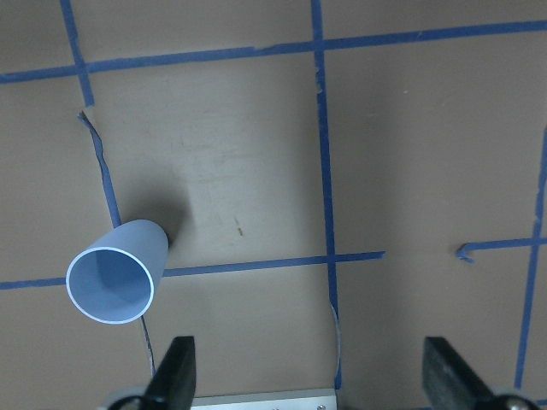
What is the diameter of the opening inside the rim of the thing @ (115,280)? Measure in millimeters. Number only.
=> 73
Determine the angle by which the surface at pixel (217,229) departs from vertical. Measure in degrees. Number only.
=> 90
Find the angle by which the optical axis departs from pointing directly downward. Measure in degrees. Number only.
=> 19
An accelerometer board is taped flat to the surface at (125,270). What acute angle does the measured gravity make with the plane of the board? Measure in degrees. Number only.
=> 14
